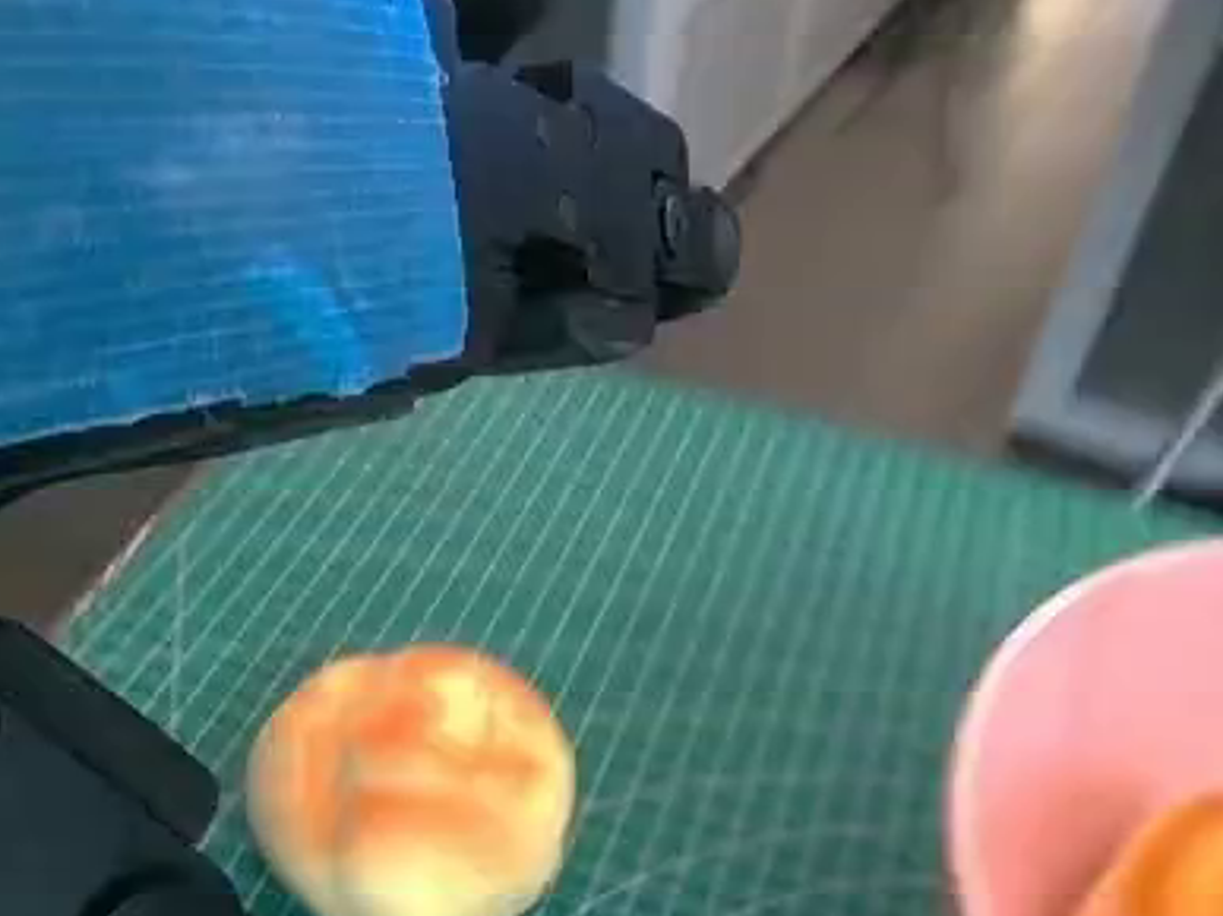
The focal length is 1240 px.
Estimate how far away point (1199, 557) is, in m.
0.266
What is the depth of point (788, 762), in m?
0.347
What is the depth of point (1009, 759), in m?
0.262
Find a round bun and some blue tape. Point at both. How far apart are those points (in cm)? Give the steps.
Round bun: at (415, 772), depth ~ 28.3 cm
Blue tape: at (64, 124), depth ~ 6.1 cm
Difference across the image ~ 6.3 cm
Depth difference = 28.3 - 6.1 = 22.2 cm
Straight-line distance = sqrt(difference across the image**2 + depth difference**2) = sqrt(6.3**2 + 22.2**2) = 23.1 cm
